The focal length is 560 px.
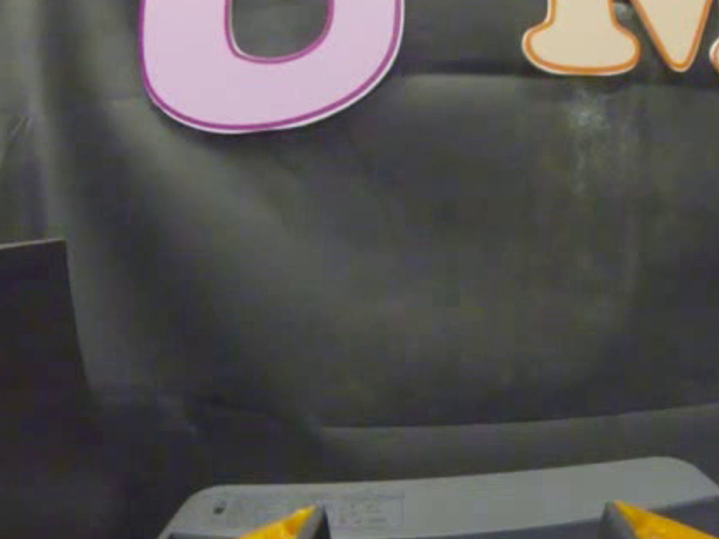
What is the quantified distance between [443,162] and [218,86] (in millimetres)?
207

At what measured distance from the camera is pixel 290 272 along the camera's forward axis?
18.29 inches

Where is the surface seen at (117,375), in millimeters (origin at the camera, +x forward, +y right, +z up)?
(500, -238, -111)

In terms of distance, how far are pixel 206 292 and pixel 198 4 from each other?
29.6cm

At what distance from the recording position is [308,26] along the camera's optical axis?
0.436 m

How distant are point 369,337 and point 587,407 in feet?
0.673

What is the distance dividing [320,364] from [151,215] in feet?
0.689

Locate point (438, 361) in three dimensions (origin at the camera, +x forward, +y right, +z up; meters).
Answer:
(0.460, 0.065, -0.088)

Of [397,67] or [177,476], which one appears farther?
[177,476]

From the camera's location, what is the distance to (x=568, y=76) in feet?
1.358

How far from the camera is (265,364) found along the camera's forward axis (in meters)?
0.478

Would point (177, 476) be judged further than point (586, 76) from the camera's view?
Yes

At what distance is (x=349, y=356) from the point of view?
0.469 meters

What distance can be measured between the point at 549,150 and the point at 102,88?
16.09 inches

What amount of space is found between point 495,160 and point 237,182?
0.696 ft

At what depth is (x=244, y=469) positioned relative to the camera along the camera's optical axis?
0.496 metres

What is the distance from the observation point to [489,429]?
46.3cm

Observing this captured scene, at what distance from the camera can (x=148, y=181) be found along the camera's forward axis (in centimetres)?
46.9

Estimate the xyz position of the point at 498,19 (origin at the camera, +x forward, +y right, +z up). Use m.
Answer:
(0.414, 0.105, 0.240)

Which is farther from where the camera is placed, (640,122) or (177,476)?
(177,476)

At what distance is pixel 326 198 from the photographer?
453 millimetres
